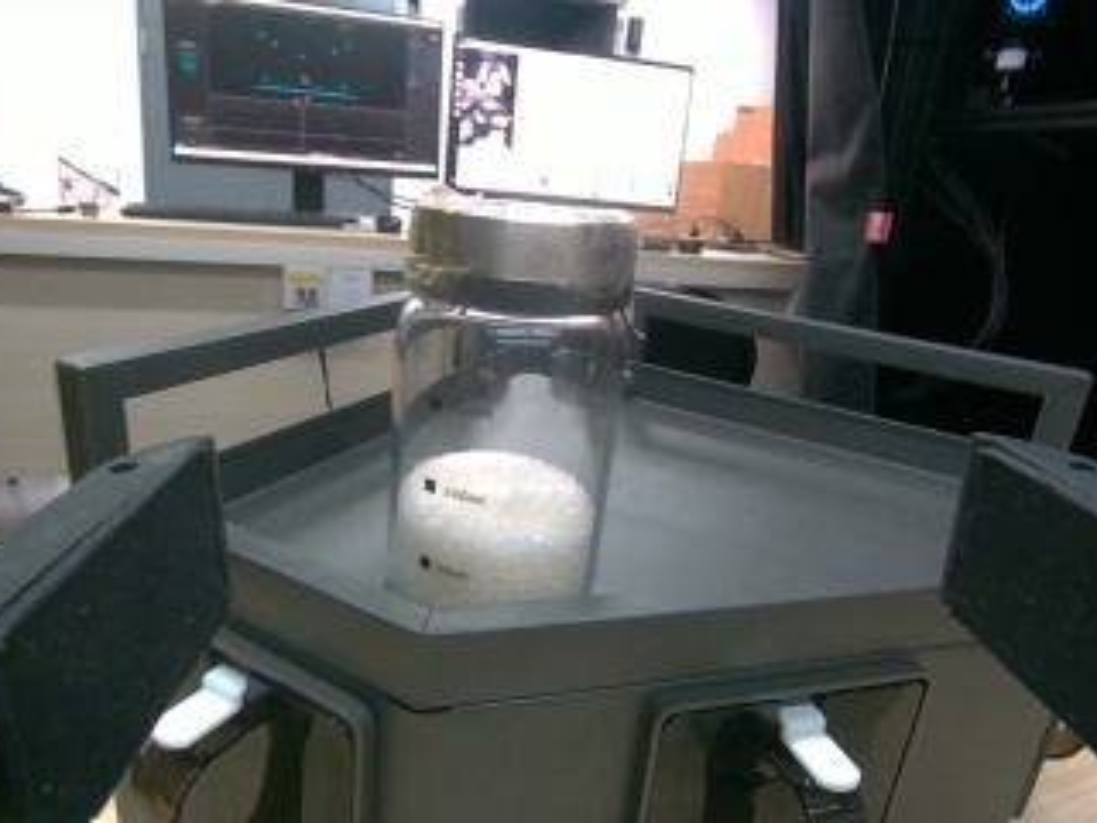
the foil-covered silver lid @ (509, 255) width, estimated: 2.5 cm
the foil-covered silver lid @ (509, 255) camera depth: 17.1 cm
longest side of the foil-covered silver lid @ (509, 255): 5.5 cm
